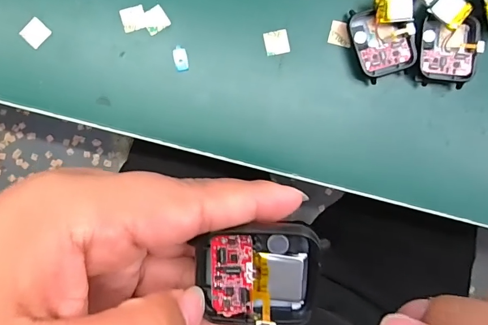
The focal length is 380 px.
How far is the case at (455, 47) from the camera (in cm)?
24.4
